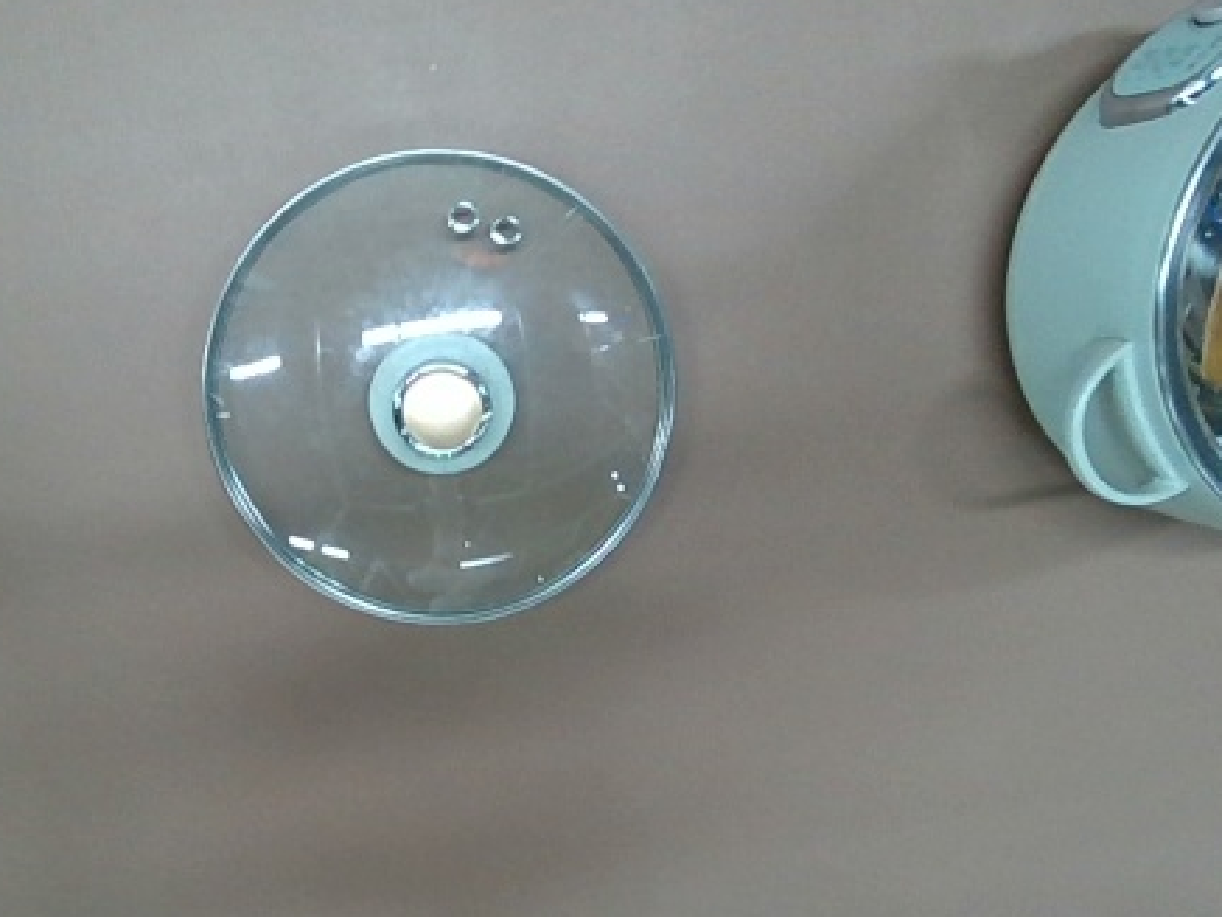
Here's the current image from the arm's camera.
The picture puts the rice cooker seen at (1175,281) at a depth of 428 millimeters.
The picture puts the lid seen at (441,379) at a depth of 504 millimeters.
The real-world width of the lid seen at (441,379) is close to 239 millimeters.
